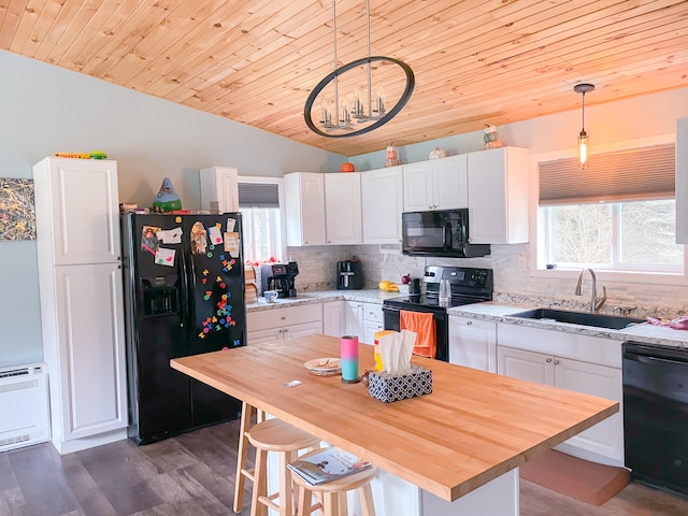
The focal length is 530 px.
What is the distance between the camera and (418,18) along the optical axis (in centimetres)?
286

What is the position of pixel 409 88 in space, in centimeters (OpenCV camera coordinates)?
(25, -65, 203)

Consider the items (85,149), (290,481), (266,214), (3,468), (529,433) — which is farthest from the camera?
(266,214)

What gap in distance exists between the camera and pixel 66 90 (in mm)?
4094

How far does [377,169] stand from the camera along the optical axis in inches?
204

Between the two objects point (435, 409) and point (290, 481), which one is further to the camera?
point (290, 481)

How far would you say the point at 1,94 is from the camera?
3852 mm

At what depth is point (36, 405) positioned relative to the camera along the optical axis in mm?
3859

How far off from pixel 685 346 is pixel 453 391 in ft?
5.13

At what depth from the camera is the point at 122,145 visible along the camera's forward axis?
4344 mm

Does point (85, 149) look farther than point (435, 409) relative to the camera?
Yes

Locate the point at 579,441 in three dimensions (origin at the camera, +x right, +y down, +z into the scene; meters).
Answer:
(1.48, 1.15, 3.30)

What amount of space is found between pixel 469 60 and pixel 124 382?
3.31 metres

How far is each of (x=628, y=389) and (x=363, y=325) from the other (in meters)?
2.39

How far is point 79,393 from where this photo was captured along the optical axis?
12.3 ft

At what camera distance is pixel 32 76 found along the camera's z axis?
396cm

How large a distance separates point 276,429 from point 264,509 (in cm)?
61

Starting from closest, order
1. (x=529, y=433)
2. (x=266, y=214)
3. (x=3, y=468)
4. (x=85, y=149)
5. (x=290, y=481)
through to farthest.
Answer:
(x=529, y=433) < (x=290, y=481) < (x=3, y=468) < (x=85, y=149) < (x=266, y=214)

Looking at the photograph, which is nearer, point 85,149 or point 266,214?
point 85,149

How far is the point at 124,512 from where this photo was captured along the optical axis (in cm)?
288

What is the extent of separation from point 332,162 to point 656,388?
3765mm

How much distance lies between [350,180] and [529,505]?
330 centimetres

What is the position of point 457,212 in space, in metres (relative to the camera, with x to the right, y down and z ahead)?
(0.92, -0.37, 4.26)
